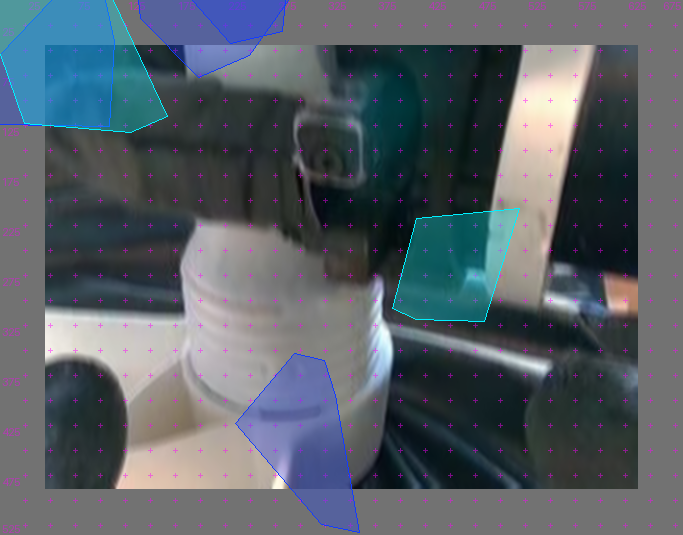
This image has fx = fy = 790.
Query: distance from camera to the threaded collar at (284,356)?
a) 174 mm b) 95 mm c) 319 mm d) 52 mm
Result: a
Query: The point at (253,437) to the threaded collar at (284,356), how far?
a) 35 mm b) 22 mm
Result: b
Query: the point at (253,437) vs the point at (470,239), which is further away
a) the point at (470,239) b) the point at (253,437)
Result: b
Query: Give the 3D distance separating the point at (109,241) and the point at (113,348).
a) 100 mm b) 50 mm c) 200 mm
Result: a
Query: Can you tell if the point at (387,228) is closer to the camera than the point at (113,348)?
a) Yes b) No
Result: a
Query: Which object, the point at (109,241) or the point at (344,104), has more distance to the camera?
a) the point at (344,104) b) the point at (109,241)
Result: b
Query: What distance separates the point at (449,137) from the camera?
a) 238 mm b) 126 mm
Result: b
